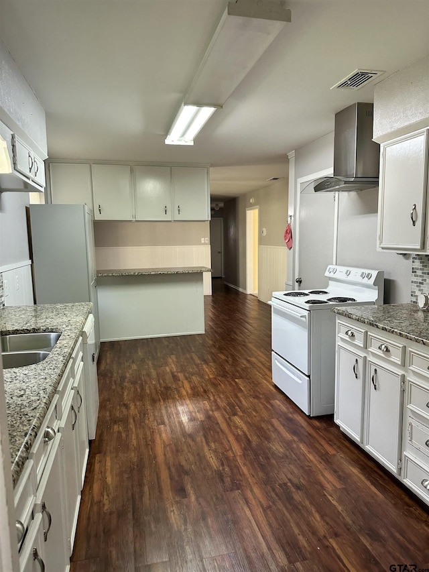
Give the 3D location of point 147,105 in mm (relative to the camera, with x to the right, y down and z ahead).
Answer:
(-517, -1384, 2783)

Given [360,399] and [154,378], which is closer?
[360,399]

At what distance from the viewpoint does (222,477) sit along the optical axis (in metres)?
2.07

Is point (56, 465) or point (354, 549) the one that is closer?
point (56, 465)

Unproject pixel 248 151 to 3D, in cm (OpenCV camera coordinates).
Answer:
(40, -159, 430)

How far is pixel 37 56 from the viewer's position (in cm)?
202

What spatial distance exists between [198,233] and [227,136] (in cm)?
361

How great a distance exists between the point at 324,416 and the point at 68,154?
3976 mm

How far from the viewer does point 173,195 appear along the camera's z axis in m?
4.97

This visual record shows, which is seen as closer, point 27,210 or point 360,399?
point 360,399

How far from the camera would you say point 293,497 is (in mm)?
1895

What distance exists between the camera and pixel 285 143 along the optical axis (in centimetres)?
392

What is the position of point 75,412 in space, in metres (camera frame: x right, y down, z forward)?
(-0.66, 0.60, 1.72)

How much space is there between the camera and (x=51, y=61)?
6.82 feet

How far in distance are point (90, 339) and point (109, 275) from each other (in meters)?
2.25

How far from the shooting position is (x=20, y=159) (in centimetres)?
195

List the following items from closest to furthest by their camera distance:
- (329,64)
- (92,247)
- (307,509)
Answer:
(307,509) → (329,64) → (92,247)

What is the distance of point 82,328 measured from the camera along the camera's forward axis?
2.14 meters

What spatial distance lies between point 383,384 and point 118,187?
400 cm

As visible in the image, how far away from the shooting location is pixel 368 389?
6.98 ft

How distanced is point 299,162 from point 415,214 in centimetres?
217

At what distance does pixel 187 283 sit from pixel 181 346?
903mm

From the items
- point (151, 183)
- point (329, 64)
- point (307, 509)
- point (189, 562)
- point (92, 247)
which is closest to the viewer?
point (189, 562)
